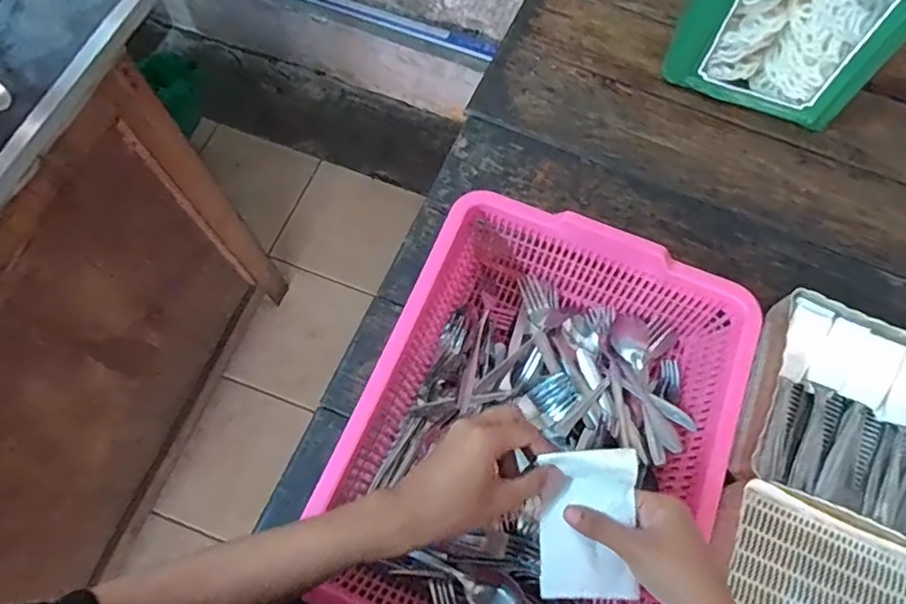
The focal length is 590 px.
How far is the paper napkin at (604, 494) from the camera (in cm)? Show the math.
Edge pixels: (588, 449), (590, 599)
True size ≈ 10.9 cm
Apparent size = √((590 − 588)² + (599 − 449)²) = 150 px
Distance from the camera = focal length × true size / apparent size = 590 × 10.9 / 150 = 42.9 cm
